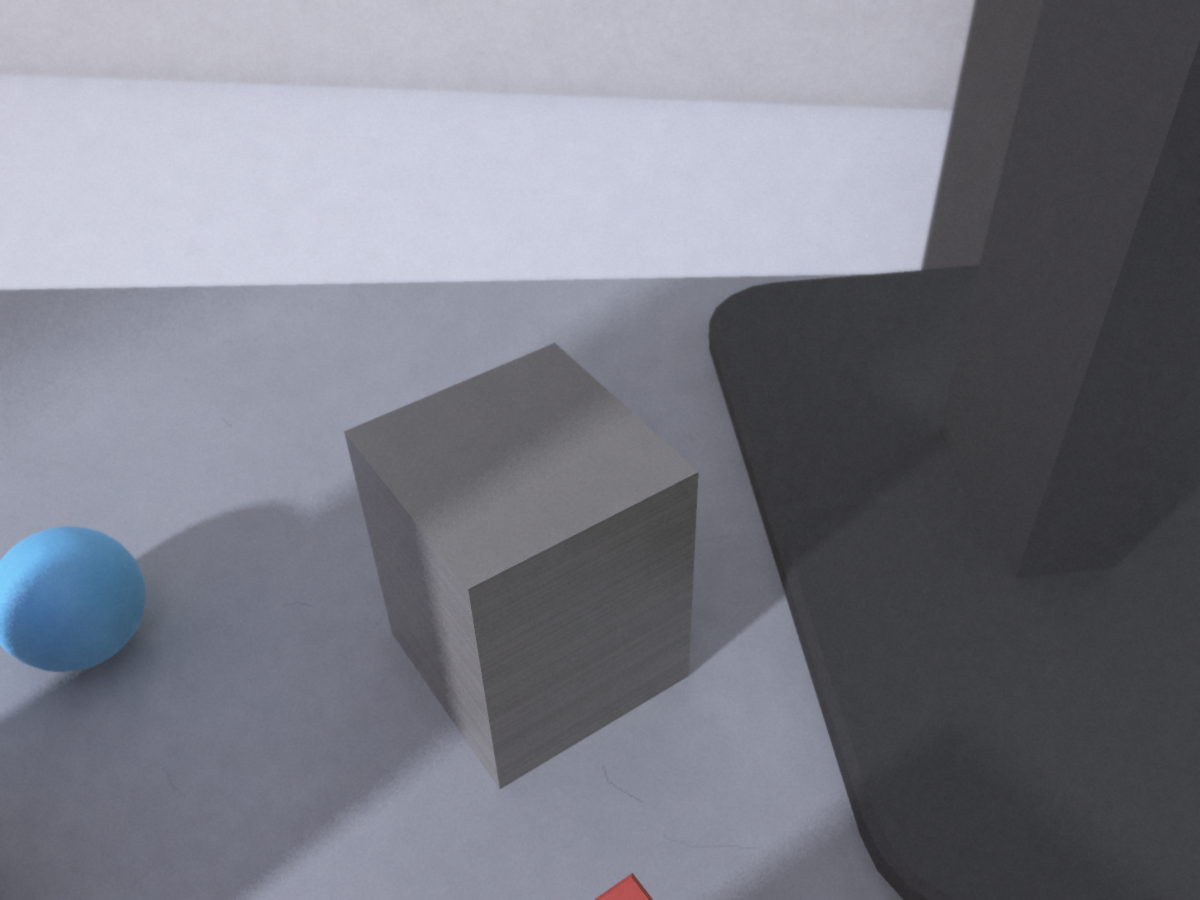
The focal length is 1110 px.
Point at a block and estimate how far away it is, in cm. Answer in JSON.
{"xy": [530, 554], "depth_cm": 20.4}
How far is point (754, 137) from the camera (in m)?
2.480
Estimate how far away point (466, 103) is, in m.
2.645
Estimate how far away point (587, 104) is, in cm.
262.5
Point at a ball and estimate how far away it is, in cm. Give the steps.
Location: (68, 598)
Edge pixels: (72, 527), (72, 670)
Span in the image = 670 - 527 = 143 px
True span ≈ 3.3 cm
Distance from the camera = focal length × true span / span in the image = 1110 × 3.3 / 143 = 25.6 cm
